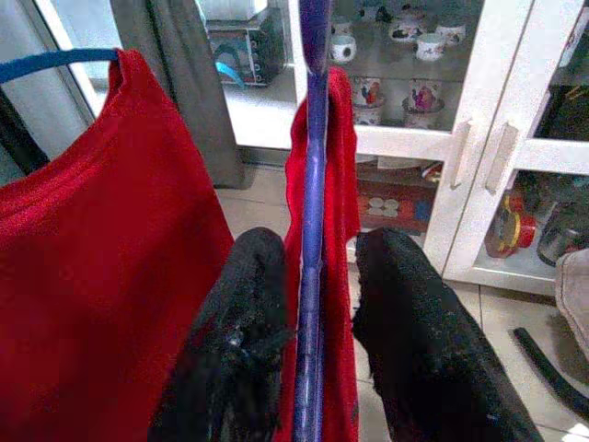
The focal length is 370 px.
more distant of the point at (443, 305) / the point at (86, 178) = The point at (86, 178).
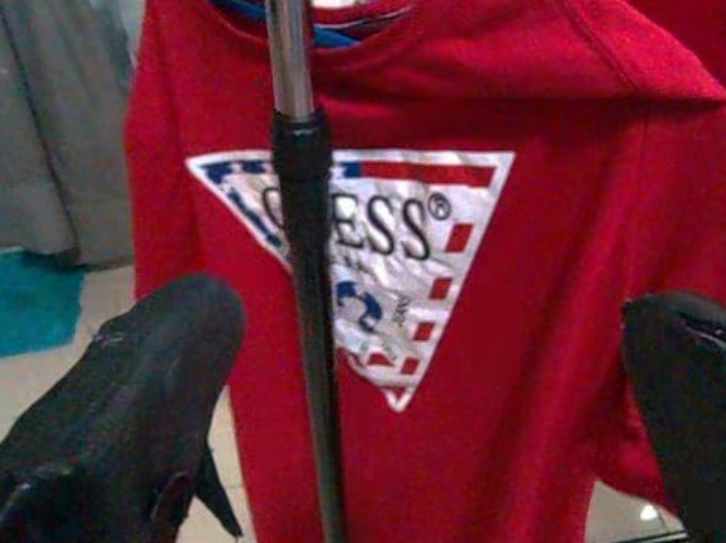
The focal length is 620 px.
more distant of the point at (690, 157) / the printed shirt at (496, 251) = The printed shirt at (496, 251).
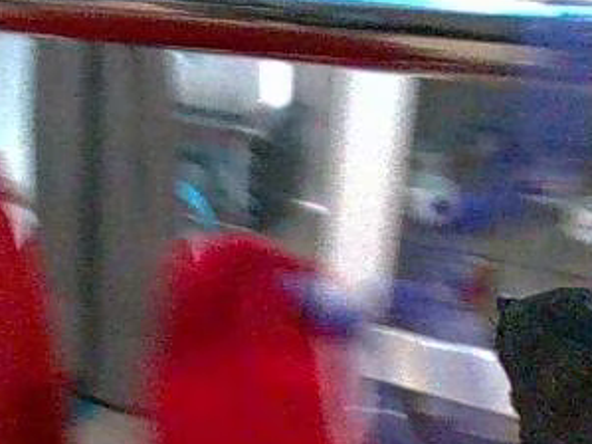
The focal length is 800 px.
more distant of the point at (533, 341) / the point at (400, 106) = The point at (400, 106).
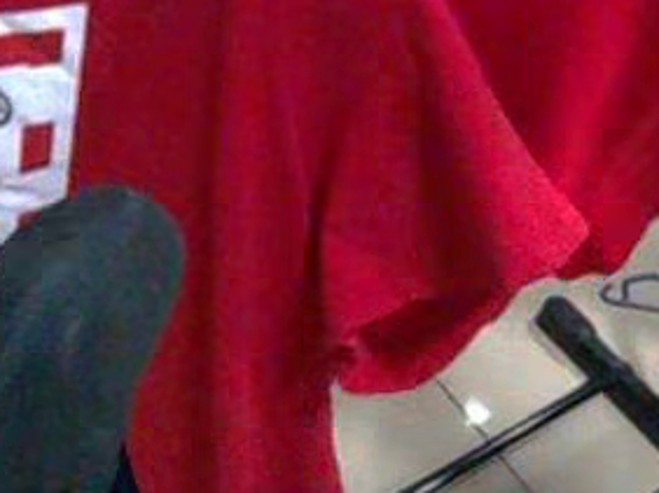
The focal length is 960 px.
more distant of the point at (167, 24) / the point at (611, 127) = The point at (611, 127).
